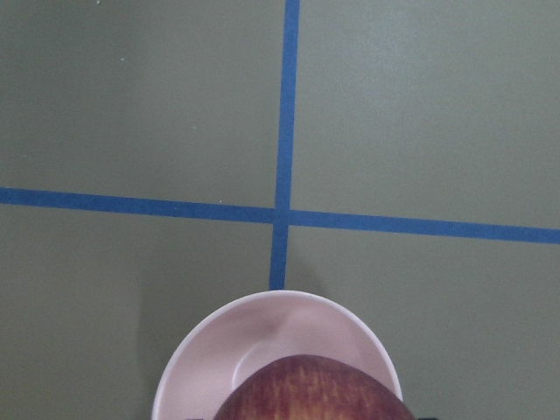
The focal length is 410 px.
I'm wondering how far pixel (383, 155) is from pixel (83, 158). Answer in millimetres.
193 mm.
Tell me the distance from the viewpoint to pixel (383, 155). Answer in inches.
10.7 in.
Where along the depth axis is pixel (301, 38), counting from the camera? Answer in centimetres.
27.4 cm.
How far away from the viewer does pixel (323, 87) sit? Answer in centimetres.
27.2 cm.
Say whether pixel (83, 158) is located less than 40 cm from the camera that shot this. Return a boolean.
True
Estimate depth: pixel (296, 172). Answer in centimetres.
26.5 cm.
